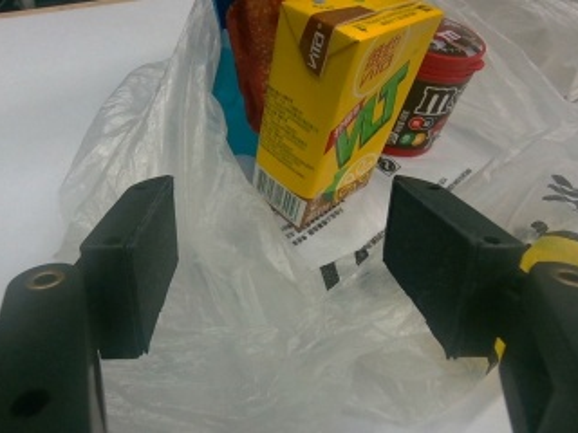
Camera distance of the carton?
Approximately 16.3 cm

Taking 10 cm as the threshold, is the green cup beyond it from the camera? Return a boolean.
I can't answer that: there isn't a green cup in the photo.

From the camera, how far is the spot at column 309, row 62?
Approximately 16.1 cm

